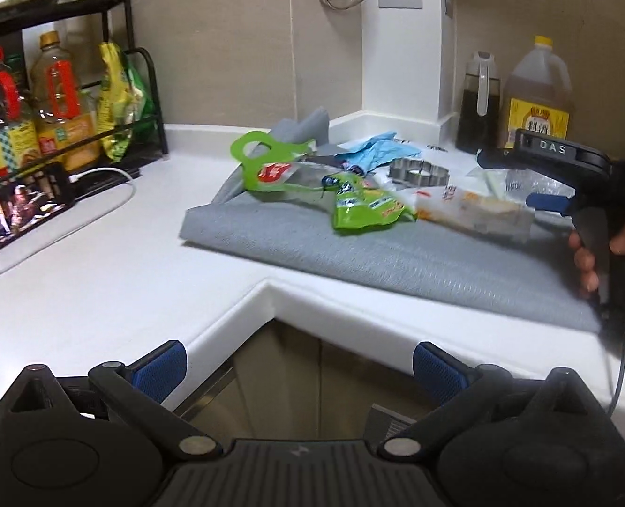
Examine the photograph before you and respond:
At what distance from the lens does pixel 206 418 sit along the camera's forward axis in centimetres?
26.4

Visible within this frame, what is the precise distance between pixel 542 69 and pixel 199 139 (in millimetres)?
617

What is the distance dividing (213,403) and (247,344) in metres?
0.060

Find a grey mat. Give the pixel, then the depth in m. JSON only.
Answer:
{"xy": [359, 255], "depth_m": 0.270}

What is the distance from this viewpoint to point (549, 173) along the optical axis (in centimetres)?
22.7

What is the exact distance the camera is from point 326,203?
0.335 m

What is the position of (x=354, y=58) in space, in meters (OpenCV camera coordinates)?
(0.075, -0.341, 0.542)

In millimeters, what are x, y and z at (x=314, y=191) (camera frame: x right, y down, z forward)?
(2, -60, 336)

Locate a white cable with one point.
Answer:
(132,186)

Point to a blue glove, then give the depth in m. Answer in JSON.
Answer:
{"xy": [375, 150], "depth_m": 0.478}

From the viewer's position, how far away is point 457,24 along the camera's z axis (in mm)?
556

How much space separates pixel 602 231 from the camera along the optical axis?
0.206 meters

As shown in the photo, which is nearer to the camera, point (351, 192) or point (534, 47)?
point (351, 192)

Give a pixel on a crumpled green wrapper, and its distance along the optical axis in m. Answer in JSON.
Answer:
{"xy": [366, 211], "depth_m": 0.311}

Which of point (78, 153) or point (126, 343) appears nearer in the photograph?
point (126, 343)

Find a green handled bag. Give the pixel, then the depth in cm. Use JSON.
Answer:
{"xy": [265, 166], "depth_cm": 36.3}

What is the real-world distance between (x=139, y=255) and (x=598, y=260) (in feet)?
1.354

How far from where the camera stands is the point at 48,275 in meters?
0.294

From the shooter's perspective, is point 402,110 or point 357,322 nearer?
point 357,322

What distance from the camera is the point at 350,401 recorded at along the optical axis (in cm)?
34.0

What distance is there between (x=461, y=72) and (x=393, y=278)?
579 millimetres

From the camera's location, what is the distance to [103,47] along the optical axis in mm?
403

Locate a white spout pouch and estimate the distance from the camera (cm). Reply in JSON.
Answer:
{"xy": [467, 209], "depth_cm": 34.4}
